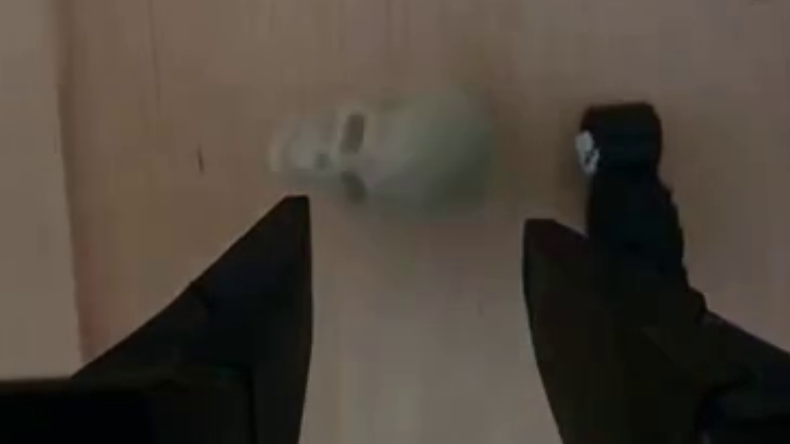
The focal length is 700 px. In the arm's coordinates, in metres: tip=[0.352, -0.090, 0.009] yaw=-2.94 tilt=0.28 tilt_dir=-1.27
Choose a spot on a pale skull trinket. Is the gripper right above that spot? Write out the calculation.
Pale skull trinket: at (382, 150)
Where the gripper would land: (446, 238)
Error right in the picture ≈ -0.011 m
Error up in the picture ≈ 0.016 m
Picture right, in the arm's axes = (cos(yaw), sin(yaw)) = (cos(-2.94), sin(-2.94)) = (-0.980, -0.200)
Picture up, in the arm's axes = (-sin(yaw), cos(yaw)) = (0.200, -0.980)
Move = error right * picture right + error up * picture up = -0.011 * (-0.980, -0.200) + 0.016 * (0.200, -0.980) = (0.014, -0.013) m
Target = tip + move = (0.352, -0.090) + (0.014, -0.013) = (0.366, -0.103) m
Length of the move = sqrt(0.014^2 + (-0.013)^2) = 0.019 m
Lined up (within 0.02 m)? 0.019 < 0.02, so yes
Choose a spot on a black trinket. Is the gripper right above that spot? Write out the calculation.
Black trinket: at (630, 180)
Where the gripper would land: (446, 238)
Error right in the picture ≈ 0.030 m
Error up in the picture ≈ 0.011 m
Picture right, in the arm's axes = (cos(yaw), sin(yaw)) = (cos(-2.94), sin(-2.94)) = (-0.980, -0.200)
Picture up, in the arm's axes = (-sin(yaw), cos(yaw)) = (0.200, -0.980)
Move = error right * picture right + error up * picture up = 0.030 * (-0.980, -0.200) + 0.011 * (0.200, -0.980) = (-0.027, -0.017) m
Target = tip + move = (0.352, -0.090) + (-0.027, -0.017) = (0.325, -0.107) m
Length of the move = sqrt((-0.027)^2 + (-0.017)^2) = 0.032 m
Lined up (within 0.02 m)? 0.032 >= 0.02, so no
